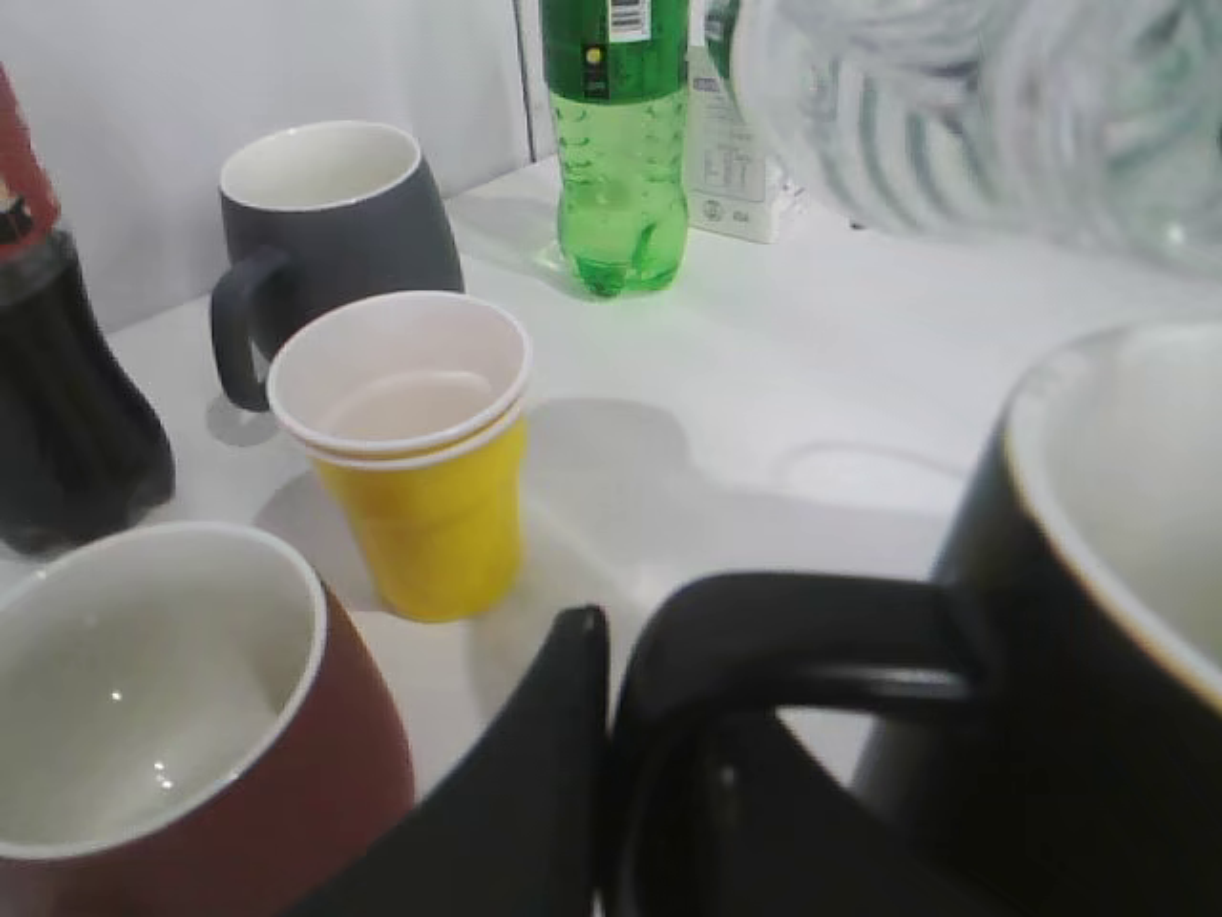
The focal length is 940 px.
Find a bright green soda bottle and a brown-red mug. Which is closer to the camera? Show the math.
Bright green soda bottle: pixel (615, 136), depth: about 39.9 cm
Brown-red mug: pixel (155, 765), depth: about 23.6 cm
Depths: 23.6 < 39.9
Answer: brown-red mug
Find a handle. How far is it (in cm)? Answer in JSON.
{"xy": [802, 642], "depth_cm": 8.0}
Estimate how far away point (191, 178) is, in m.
0.435
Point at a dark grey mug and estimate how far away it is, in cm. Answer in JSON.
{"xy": [323, 220], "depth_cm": 34.8}
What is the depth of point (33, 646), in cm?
20.1
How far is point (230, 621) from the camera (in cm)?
22.3
